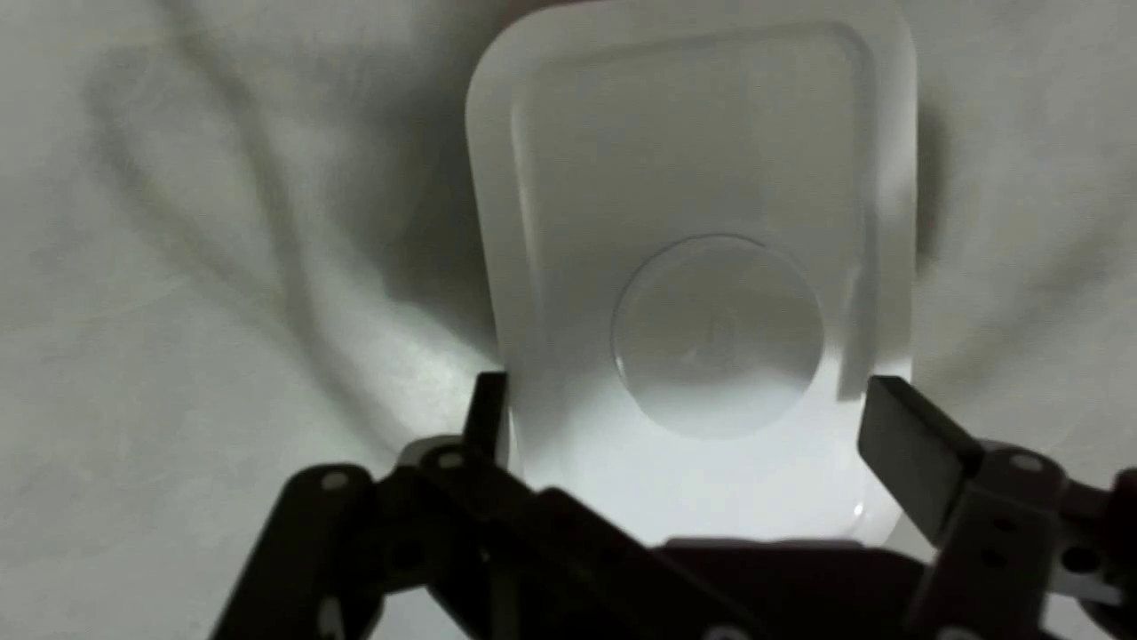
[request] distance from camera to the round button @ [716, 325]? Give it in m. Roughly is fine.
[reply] That's 0.18 m.
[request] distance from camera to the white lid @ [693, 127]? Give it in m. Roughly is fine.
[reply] That's 0.17 m.
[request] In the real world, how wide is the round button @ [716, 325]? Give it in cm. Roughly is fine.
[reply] I'd put it at 6 cm.
